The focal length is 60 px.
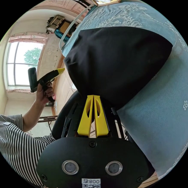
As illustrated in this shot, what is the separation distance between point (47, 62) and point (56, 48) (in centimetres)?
83.6

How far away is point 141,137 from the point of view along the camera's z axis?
119 mm

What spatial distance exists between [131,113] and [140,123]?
0.042m

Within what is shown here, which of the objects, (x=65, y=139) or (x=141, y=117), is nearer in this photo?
(x=65, y=139)

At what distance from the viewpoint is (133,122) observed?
5.68 inches

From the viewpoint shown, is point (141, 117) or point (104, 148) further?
point (141, 117)

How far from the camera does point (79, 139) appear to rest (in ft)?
0.147

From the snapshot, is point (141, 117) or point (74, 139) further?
point (141, 117)

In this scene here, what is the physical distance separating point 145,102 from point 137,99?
0.076 feet

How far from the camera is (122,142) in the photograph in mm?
42

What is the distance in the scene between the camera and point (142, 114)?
0.129 metres

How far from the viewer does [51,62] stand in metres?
2.497

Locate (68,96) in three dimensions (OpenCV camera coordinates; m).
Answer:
(-0.866, 0.076, 1.928)

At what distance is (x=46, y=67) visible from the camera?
2.477 metres

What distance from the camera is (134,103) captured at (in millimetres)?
146

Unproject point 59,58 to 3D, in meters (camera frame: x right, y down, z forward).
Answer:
(-1.808, -1.896, 2.574)

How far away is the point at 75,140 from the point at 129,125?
0.568 feet

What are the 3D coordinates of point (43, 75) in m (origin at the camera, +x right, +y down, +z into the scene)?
(-2.816, -1.110, 2.589)

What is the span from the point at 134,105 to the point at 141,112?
0.029 metres

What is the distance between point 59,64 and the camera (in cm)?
280.1

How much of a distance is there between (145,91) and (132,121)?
0.092 m
